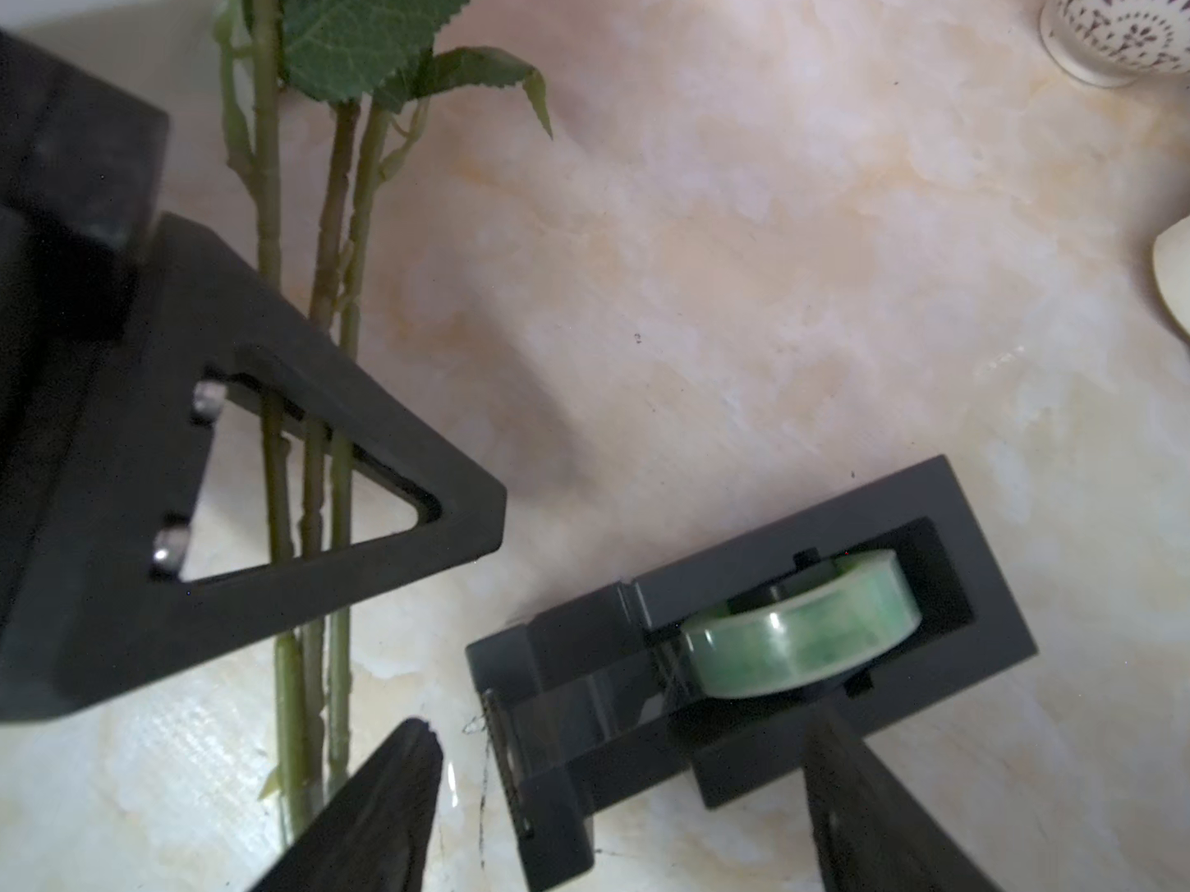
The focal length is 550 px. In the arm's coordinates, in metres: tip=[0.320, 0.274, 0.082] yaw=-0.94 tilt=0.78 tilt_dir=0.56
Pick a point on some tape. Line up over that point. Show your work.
Tape: at (800, 623)
Going straight down, the gripper lands at: (616, 731)
Gap right in the picture ≈ 0.034 m
Gap up in the picture ≈ 0.020 m
Picture right, in the arm's axes = (cos(yaw), sin(yaw)) = (cos(-0.94), sin(-0.94)) = (0.590, -0.808)
Picture up, in the arm's axes = (-sin(yaw), cos(yaw)) = (0.808, 0.590)
Move = gap right * picture right + gap up * picture up = 0.034 * (0.590, -0.808) + 0.020 * (0.808, 0.590) = (0.036, -0.016) m
New position = tip + move = (0.320, 0.274) + (0.036, -0.016) = (0.356, 0.258) m
Distance to move = sqrt(0.036^2 + (-0.016)^2) = 0.039 m
Lined up before the move (within 0.02 m)? 0.039 >= 0.02, so no
